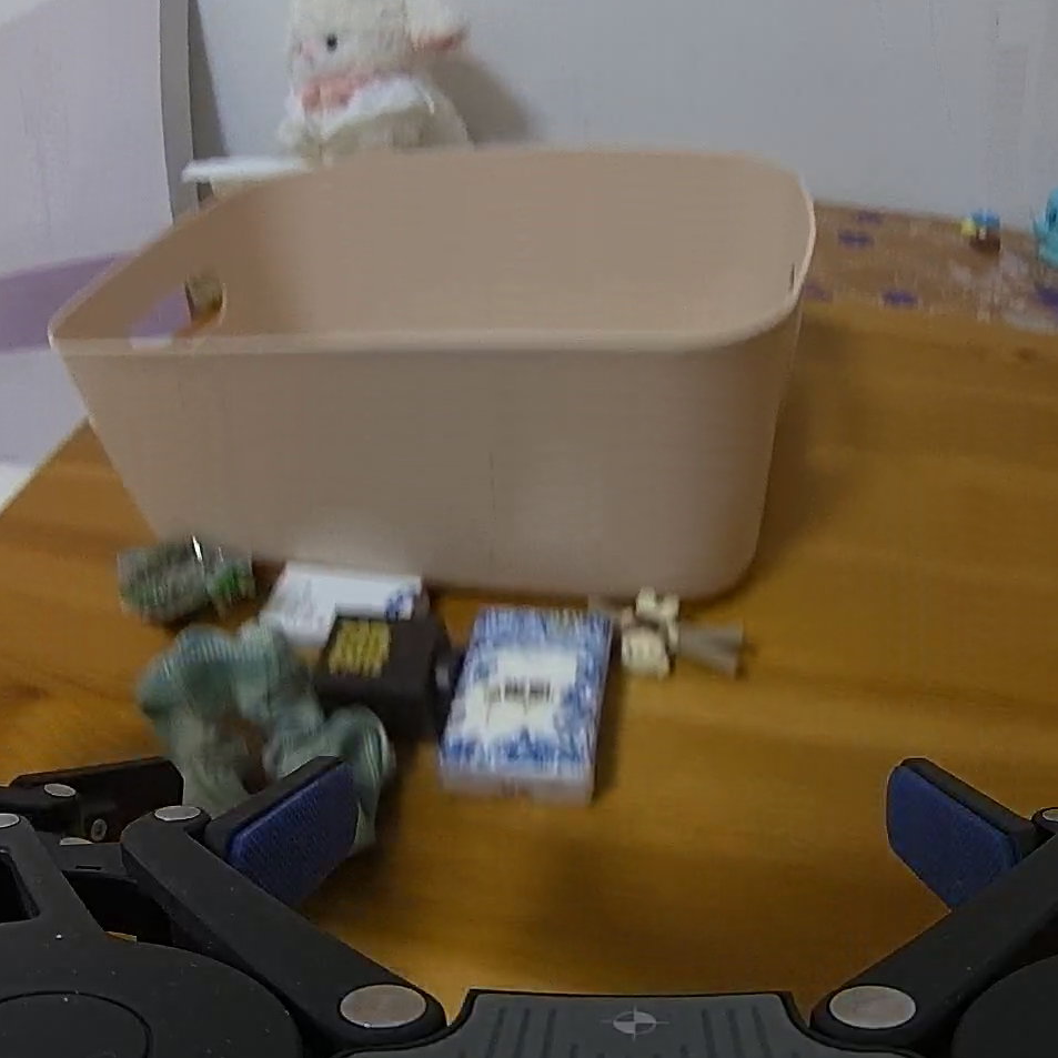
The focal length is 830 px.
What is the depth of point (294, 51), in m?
0.512
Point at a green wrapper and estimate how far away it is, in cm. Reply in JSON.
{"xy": [178, 577], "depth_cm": 29.8}
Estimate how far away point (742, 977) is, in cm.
21.4
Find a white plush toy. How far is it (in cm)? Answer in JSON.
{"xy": [373, 67], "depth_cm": 51.7}
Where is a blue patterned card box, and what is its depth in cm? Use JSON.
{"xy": [526, 709], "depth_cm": 25.6}
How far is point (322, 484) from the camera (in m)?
0.277
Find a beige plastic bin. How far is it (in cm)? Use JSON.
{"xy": [461, 415], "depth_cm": 24.4}
